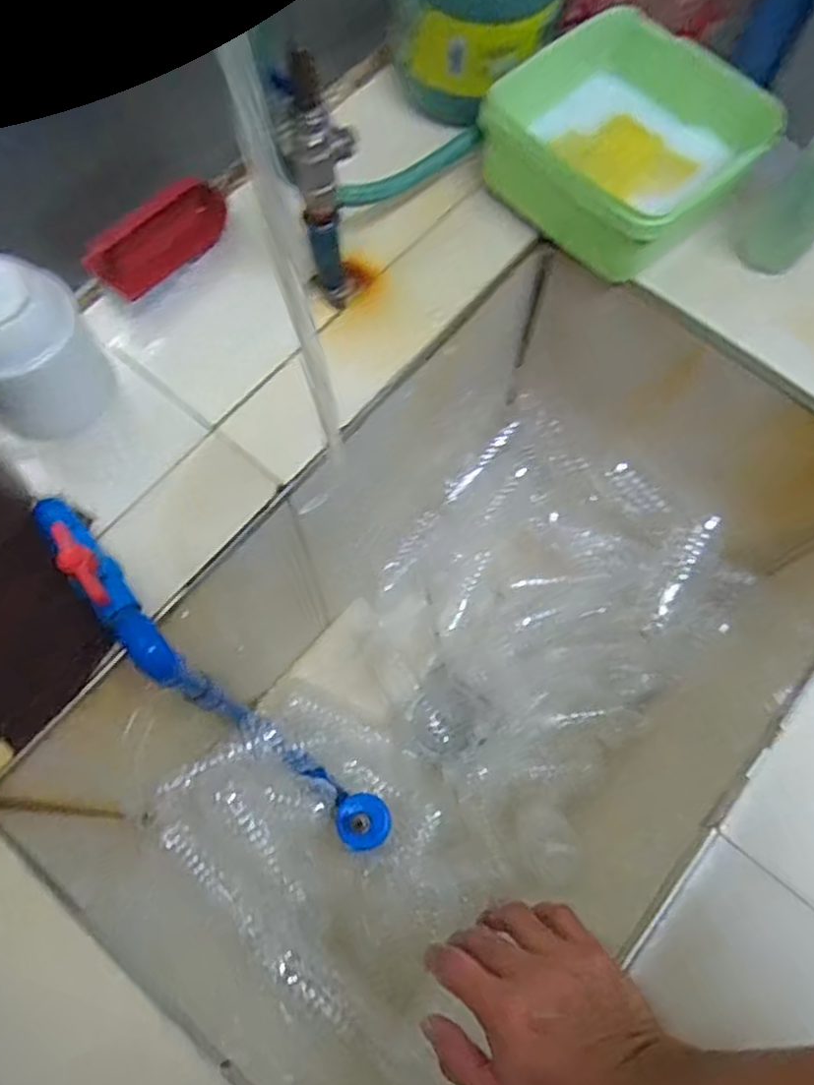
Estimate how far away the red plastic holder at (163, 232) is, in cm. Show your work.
Endpoints: (97, 281), (223, 194)
Actual size ≈ 12.9 cm
Size in the image = √((223 - 97)² + (281 - 194)²) = 153 px
Focal length ≈ 700 px
Distance from the camera = focal length · actual size / size in the image = 700 · 12.9 / 153 = 59.0 cm
